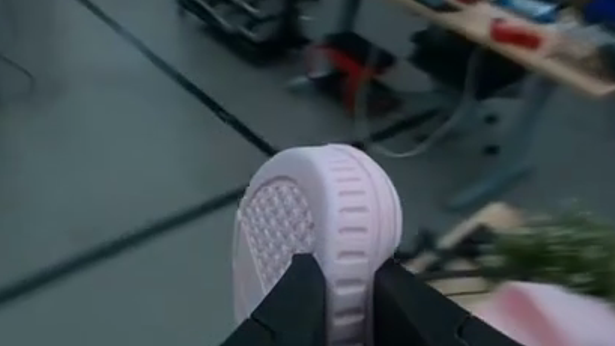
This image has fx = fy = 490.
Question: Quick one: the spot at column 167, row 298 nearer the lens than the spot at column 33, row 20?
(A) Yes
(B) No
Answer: (A)

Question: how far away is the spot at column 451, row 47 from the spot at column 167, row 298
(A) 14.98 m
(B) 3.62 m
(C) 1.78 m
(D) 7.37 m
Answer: (C)

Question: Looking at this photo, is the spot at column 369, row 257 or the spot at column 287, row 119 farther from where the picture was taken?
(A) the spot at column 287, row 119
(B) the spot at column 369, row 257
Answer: (A)

